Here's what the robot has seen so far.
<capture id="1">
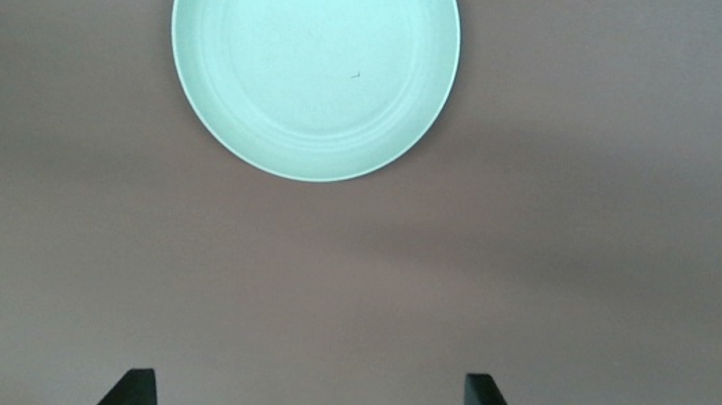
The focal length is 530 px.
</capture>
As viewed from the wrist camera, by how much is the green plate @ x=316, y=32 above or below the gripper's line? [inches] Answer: 6.2 in up
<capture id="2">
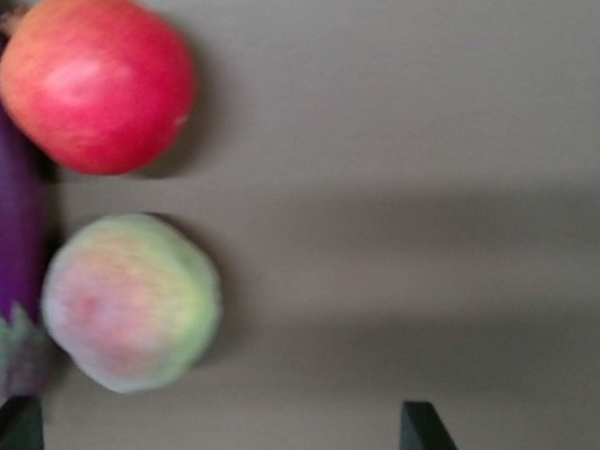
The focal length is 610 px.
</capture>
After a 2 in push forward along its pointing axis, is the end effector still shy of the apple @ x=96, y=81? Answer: yes
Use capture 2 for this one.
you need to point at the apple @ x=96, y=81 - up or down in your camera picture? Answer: up
